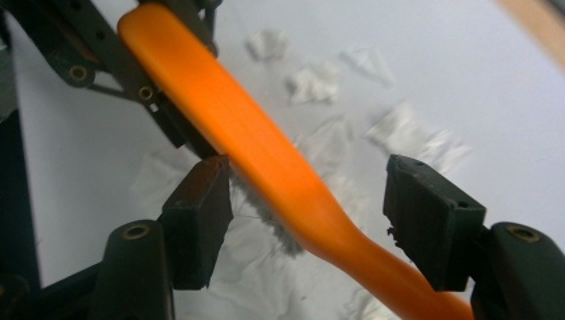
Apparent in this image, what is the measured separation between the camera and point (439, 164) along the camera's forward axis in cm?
24.6

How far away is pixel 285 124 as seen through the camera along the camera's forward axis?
0.248 m

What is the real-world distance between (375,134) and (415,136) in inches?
1.42

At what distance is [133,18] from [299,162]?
8.6 centimetres

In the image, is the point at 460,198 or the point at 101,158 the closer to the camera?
the point at 460,198

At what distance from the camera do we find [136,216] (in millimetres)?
207

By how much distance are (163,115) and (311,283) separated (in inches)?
5.79

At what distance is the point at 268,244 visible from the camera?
0.207 m

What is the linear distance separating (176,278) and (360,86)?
0.803ft

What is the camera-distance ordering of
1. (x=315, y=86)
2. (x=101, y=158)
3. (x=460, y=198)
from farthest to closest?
(x=315, y=86), (x=101, y=158), (x=460, y=198)

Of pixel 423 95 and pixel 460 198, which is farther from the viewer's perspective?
pixel 423 95

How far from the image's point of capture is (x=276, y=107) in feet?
0.833

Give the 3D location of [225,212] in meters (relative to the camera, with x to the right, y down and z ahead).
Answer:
(-0.018, 0.017, 0.091)

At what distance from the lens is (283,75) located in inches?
10.56

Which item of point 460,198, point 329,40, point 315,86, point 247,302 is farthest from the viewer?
point 329,40

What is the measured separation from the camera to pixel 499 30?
1.049ft

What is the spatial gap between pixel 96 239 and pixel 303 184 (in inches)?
6.88

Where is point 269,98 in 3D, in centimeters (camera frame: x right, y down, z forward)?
(-1.1, -5.5, 25.7)

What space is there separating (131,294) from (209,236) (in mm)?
27

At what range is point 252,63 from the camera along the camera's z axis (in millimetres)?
270

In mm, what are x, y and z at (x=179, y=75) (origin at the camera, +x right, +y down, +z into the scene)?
(-40, -33, 114)

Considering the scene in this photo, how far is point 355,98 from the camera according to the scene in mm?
265

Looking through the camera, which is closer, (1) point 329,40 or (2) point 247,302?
(2) point 247,302
